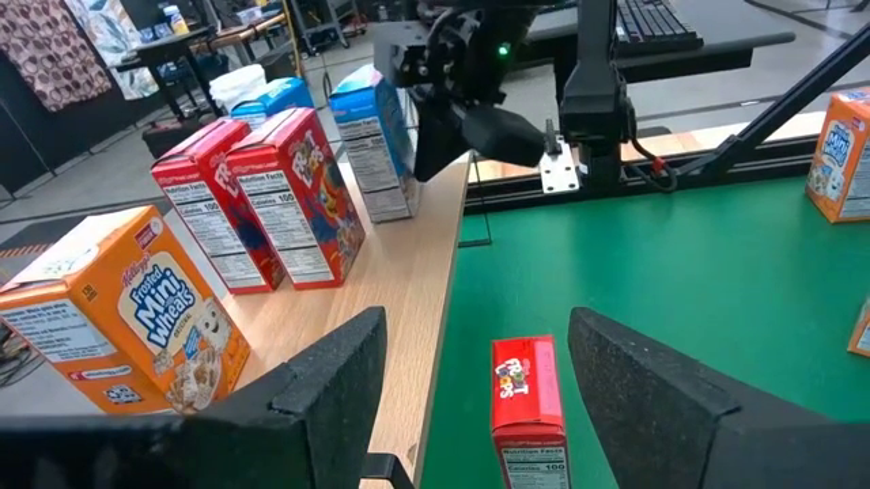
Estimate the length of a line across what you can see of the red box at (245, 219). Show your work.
Physical size ≈ 12.6 cm
Opposite edges: (190, 136), (283, 275)
Size in the image = √((283 - 190)² + (275 - 136)²) = 167 px
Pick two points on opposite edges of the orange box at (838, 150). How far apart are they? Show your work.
Physical size ≈ 13.5 cm
Opposite edges: (838, 94), (838, 222)
Size in the image = 222 - 94 = 128 px
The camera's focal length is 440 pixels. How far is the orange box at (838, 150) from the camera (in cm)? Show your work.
Distance from the camera = focal length · physical size / size in the image = 440 · 13.5 / 128 = 46.4 cm
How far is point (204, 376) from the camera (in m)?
0.260
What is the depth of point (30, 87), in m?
4.180
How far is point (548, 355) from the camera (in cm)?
28.1
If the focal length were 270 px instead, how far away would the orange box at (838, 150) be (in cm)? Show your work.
Distance from the camera = focal length · physical size / size in the image = 270 · 13.5 / 128 = 28.5 cm
